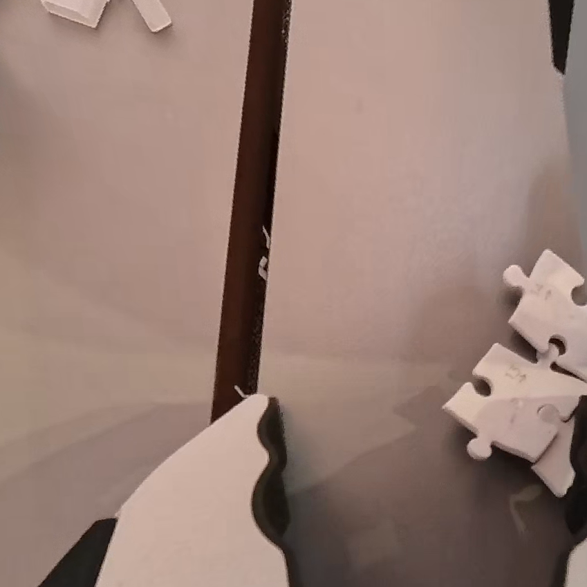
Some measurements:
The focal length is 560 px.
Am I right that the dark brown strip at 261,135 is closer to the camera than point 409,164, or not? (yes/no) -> no
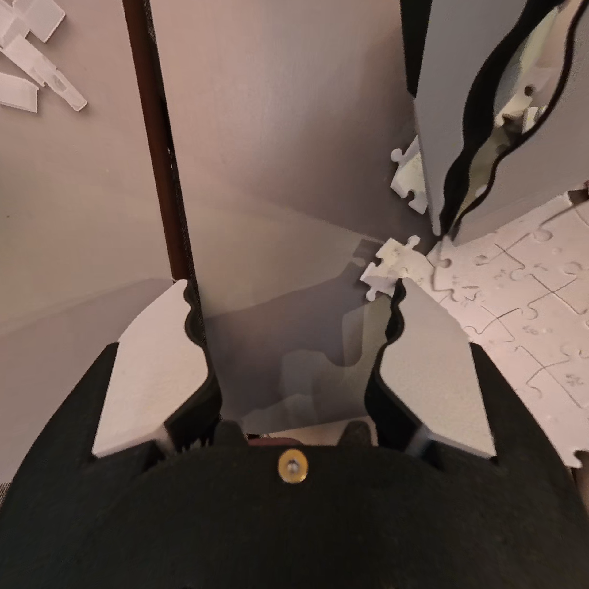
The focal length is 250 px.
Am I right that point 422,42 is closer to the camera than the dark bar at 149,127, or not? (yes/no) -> yes
